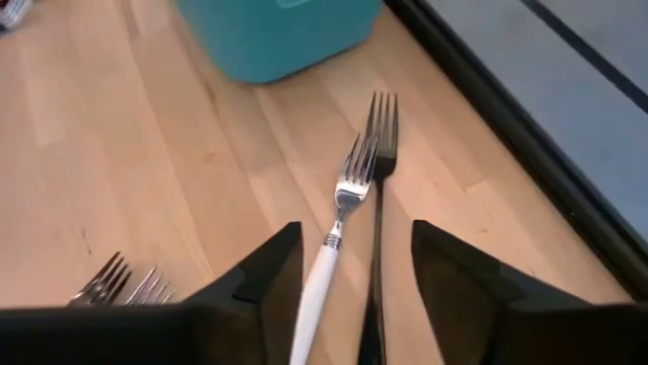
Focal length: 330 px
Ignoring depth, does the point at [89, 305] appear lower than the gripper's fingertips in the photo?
Yes.
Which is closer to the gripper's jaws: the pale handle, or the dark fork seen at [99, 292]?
The pale handle sits closer.
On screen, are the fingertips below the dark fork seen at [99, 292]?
No.
